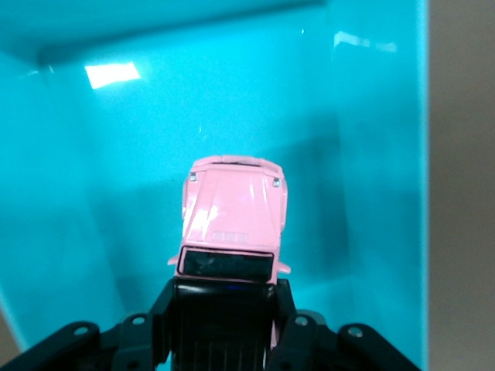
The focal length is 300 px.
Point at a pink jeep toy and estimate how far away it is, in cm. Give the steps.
Pixel: (234, 199)
Edge pixels: (228, 279), (236, 156)
Size in the image = √((236 − 228)² + (279 − 156)²) = 123 px
Physical size ≈ 5.7 cm
Distance = focal length × physical size ÷ size in the image = 300 × 5.7 ÷ 123 = 13.9 cm
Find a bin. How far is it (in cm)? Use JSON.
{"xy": [124, 90], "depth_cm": 22.9}
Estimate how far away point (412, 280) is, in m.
0.20
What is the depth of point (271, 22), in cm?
22.4
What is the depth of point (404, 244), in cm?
19.7
